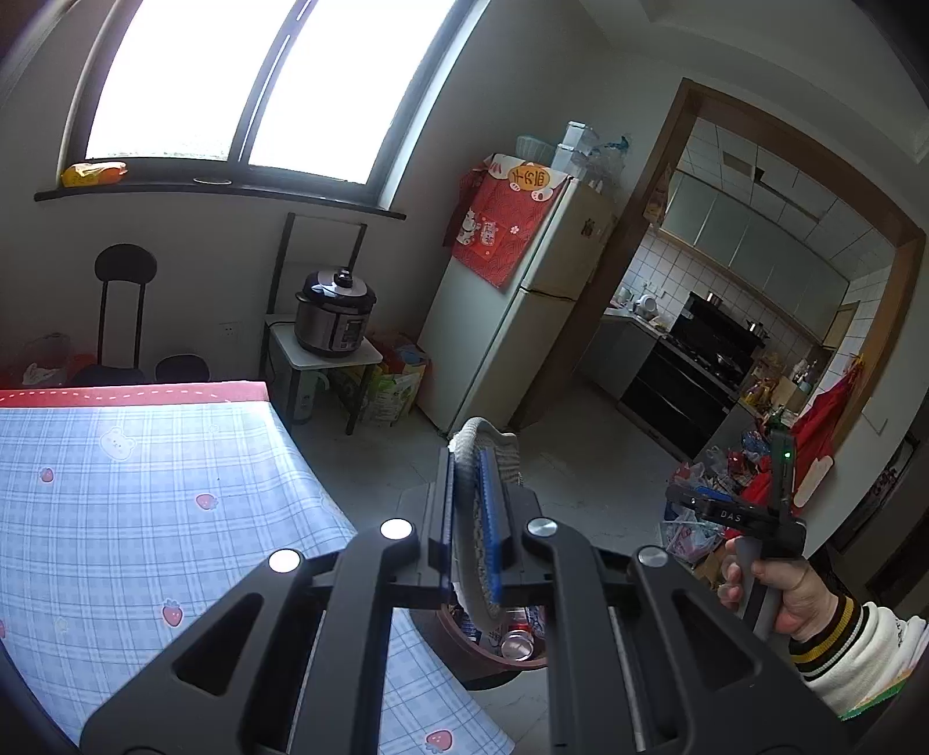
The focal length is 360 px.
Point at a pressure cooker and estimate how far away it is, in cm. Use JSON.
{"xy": [337, 302], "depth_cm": 113.0}
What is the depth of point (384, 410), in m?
1.683
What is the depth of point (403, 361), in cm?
173.0
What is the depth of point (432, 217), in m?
1.631
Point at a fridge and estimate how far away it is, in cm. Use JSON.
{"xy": [485, 337], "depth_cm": 158.6}
